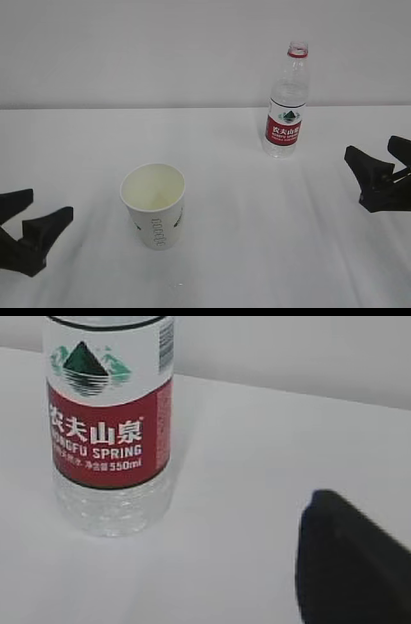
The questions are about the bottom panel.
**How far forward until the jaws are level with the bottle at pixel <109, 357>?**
About 152 mm.

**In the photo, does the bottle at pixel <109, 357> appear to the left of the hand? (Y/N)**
Y.

